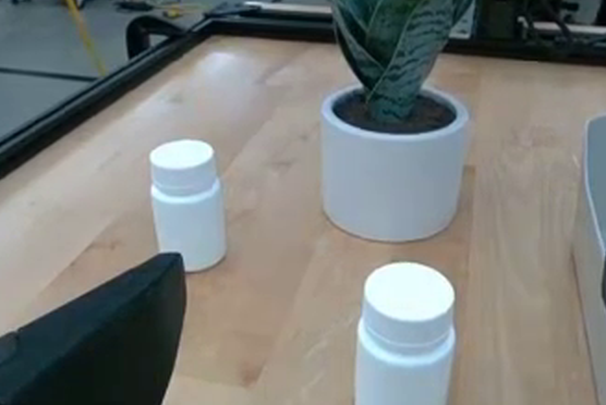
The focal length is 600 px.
Tell me the sideways offset of the bottle at <407, 322> relative to the end effector. -> 0.7 inches to the right.
What's the remaining forward stroke to the bottle at <407, 322>? -> 3.8 inches.
